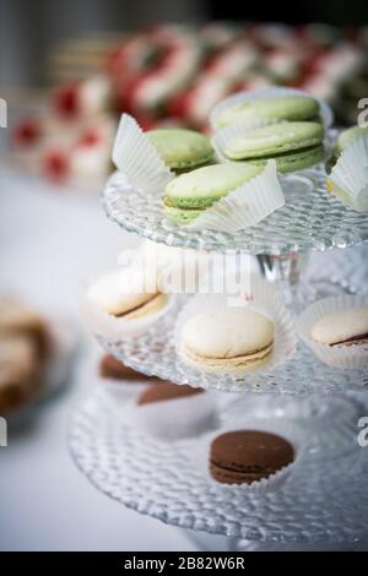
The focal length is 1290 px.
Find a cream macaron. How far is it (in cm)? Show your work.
Position in the image: (227, 340)
Opposite edges: (180, 343), (272, 337)
Span in pixels = √((272 − 180)² + (343 − 337)²) = 92 px
Physical span ≈ 4.2 cm
Depth = focal length × physical span / span in pixels = 1290 × 4.2 / 92 = 58.9 cm
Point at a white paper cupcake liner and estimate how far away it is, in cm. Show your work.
Position in the image: (271, 94)
Opposite edges: (220, 102), (330, 108)
Span in pixels = √((330 − 220)² + (108 − 102)²) = 110 px
Physical span ≈ 5.6 cm
Depth = focal length × physical span / span in pixels = 1290 × 5.6 / 110 = 65.7 cm
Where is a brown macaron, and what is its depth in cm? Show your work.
Position in the image: (248, 456)
Opposite edges: (210, 462), (293, 450)
Span in pixels = √((293 − 210)² + (462 − 450)²) = 84 px
Physical span ≈ 4.1 cm
Depth = focal length × physical span / span in pixels = 1290 × 4.1 / 84 = 63.0 cm
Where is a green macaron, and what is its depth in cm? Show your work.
Position in the image: (271, 109)
Opposite edges: (218, 114), (318, 106)
Span in pixels = √((318 − 218)² + (114 − 106)²) = 100 px
Physical span ≈ 4.8 cm
Depth = focal length × physical span / span in pixels = 1290 × 4.8 / 100 = 61.9 cm
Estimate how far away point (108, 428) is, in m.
0.666
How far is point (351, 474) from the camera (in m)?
0.625
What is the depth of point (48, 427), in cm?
72.0
